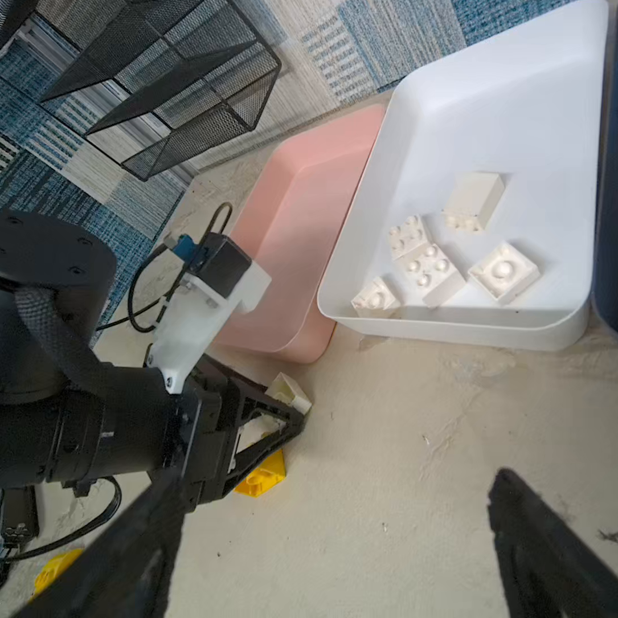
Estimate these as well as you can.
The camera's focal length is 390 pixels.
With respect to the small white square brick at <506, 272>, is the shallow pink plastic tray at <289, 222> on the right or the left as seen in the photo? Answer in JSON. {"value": "left"}
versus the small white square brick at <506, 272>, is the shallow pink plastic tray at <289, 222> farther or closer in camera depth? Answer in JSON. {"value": "farther"}
